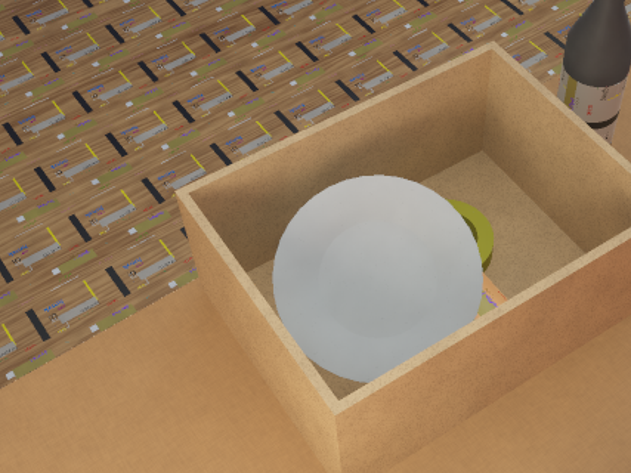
**Question:** Is the plate near x=376, y=275 nearer to the point the photo was taken from than the spot at pixel x=479, y=185?
**Answer:** Yes.

**Question:** Is the spot at pixel x=294, y=408 nearer to the point the photo was taken from than the spot at pixel x=118, y=238?
**Answer:** Yes.

**Question:** Is the bottle near x=600, y=49 nearer to the point the photo was taken from than the spot at pixel x=383, y=77?
**Answer:** Yes.

**Question:** How far does the spot at pixel x=582, y=345 lie from the point of view of this shot (meters)?
**Answer:** Depth: 1.029 m.

**Question:** what depth is the spot at pixel x=523, y=229 at
Use meters.
**Answer:** I'd say 1.128 m.

**Question:** What depth would a depth sensor at the camera report for the spot at pixel x=430, y=163 (meters)?
**Answer:** Maybe 1.169 m.

